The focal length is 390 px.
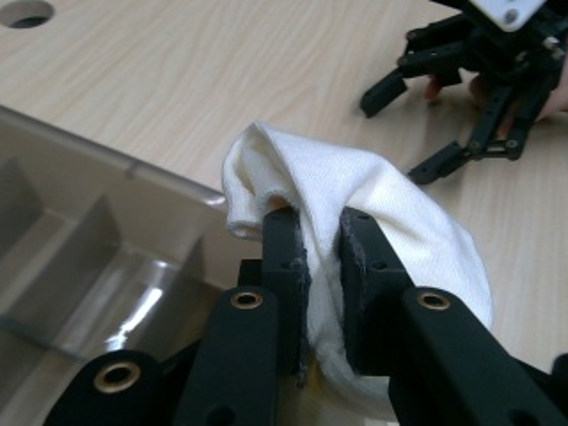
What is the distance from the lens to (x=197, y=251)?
0.204m

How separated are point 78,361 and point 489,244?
271mm

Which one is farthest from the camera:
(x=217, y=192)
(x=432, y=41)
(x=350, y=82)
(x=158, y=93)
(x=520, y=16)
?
(x=350, y=82)

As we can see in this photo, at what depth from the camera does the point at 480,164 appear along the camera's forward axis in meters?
0.314

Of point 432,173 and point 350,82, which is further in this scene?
point 350,82

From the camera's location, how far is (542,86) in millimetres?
248

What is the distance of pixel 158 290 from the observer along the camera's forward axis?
231 mm

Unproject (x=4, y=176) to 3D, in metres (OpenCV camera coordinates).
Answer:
(-0.153, -0.020, 0.209)

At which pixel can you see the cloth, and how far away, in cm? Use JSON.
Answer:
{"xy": [368, 196], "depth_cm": 9.8}

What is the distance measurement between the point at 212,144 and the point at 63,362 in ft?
0.571

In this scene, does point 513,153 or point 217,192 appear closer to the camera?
point 217,192

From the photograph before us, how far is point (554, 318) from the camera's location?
0.813 ft

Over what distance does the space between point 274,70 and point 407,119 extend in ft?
0.419

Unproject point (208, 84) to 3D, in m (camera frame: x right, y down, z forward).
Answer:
(-0.065, -0.112, 0.334)

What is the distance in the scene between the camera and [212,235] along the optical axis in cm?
19.5

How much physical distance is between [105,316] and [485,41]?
30.2cm

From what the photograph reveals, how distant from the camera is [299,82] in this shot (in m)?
0.348

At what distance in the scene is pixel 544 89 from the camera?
9.80 inches
